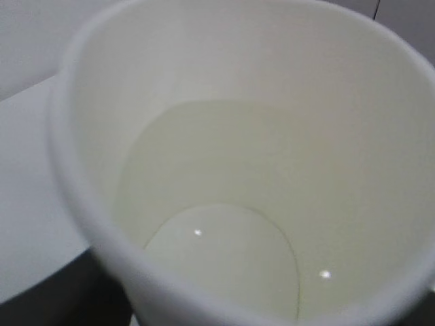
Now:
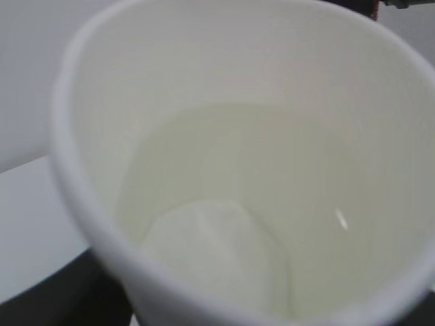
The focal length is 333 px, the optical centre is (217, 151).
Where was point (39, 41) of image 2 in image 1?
out of view
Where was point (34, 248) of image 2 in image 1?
out of view
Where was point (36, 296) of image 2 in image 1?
on the gripper
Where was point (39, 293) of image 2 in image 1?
on the gripper
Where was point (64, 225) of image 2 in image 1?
out of view
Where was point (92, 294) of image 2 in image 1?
on the gripper
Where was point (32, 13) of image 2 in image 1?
out of view
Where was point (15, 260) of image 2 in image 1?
out of view
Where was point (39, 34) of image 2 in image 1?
out of view
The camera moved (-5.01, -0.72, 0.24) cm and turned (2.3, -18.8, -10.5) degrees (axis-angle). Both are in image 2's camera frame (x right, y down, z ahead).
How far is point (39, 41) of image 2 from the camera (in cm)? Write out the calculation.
Match in image 1: out of view, so can't triangulate
Depth by eye ≈ 35.5 cm
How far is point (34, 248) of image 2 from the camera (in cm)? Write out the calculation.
Match in image 1: out of view, so can't triangulate
Depth by eye ≈ 29.0 cm
